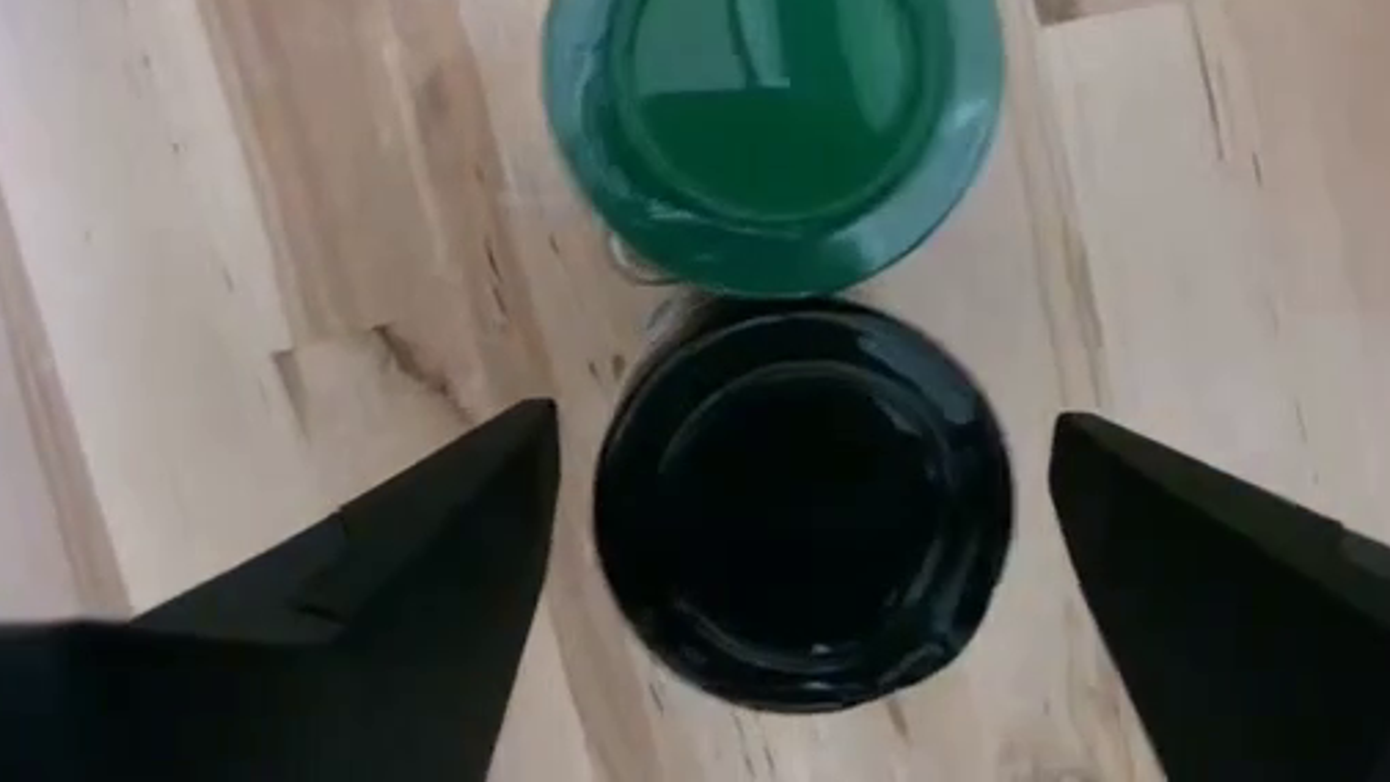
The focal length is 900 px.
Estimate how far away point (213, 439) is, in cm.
19.2
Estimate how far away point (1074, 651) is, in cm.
20.4
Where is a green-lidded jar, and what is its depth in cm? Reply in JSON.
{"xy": [774, 50], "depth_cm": 8.6}
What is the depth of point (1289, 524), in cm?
7.6
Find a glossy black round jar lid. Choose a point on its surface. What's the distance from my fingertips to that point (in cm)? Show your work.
Where the fingertips would meet: at (814, 444), depth ≈ 10.9 cm
Glossy black round jar lid: at (807, 474), depth ≈ 8.7 cm
Forward = object depth − fingertip depth = 8.7 − 10.9 = -2.2 cm
Right of the fingertips ≈ -0.3 cm
Down from the fingertips ≈ -0.1 cm
Straight-line distance = √(forward² + right² + down²) = √((-2.2)² + (-0.3)² + (-0.1)²) = 2.2 cm
